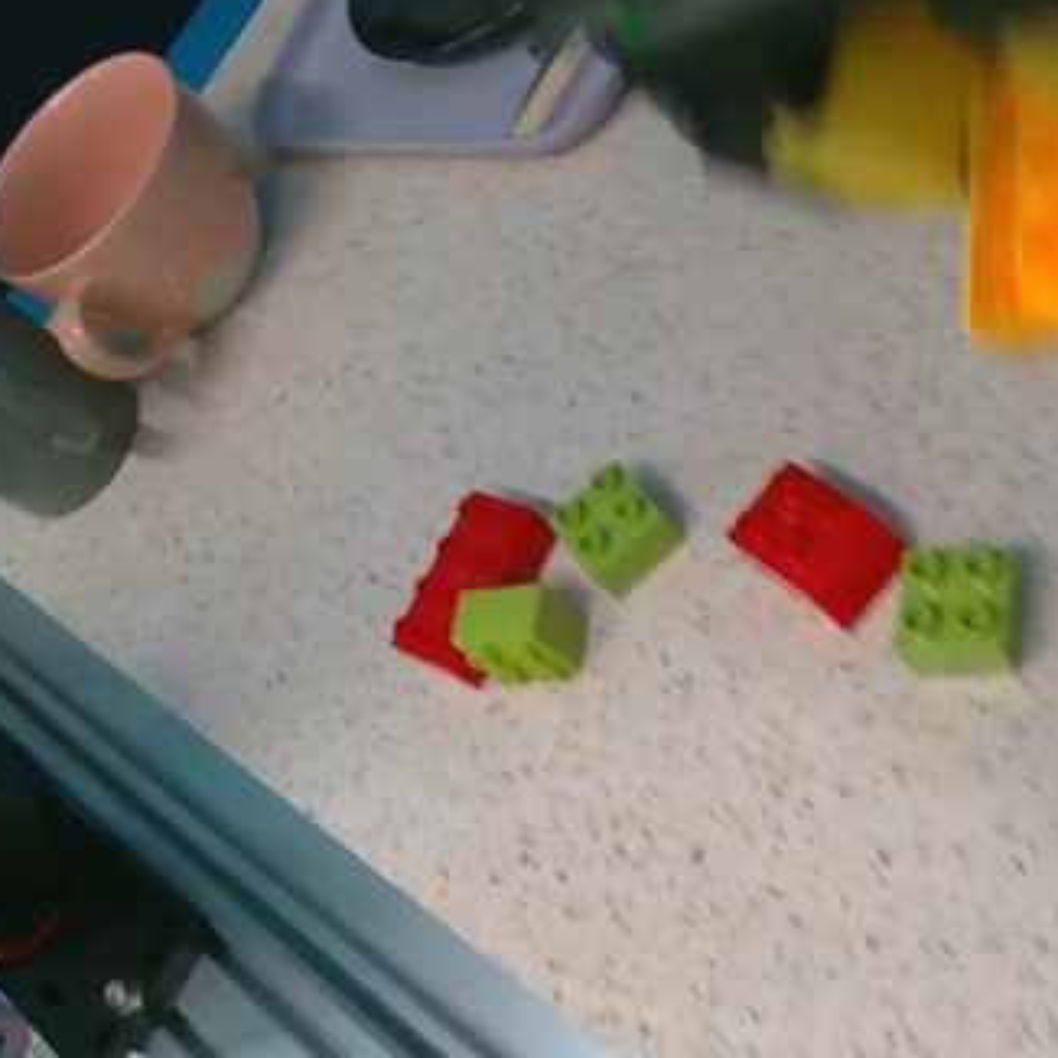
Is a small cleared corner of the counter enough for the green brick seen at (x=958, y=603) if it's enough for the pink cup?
yes
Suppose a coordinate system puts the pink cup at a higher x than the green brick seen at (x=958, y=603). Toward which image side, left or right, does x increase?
left
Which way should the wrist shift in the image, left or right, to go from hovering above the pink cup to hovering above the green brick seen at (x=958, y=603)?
right
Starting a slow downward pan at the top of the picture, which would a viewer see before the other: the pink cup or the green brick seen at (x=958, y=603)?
the pink cup
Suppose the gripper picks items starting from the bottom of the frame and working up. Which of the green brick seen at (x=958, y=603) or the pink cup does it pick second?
the pink cup
